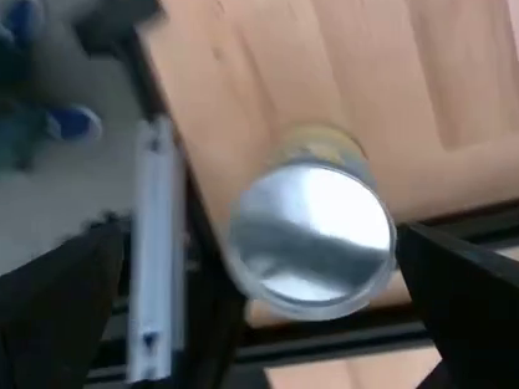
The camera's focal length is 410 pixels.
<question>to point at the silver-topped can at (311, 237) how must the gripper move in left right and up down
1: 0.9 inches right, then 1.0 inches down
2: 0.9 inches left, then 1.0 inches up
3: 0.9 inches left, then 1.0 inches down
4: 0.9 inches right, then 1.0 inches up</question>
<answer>1</answer>
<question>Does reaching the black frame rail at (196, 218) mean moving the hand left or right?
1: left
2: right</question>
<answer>1</answer>
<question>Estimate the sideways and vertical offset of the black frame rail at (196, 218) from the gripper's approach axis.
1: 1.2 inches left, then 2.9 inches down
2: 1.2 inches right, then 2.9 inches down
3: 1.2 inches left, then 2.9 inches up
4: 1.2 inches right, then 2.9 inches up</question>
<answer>1</answer>
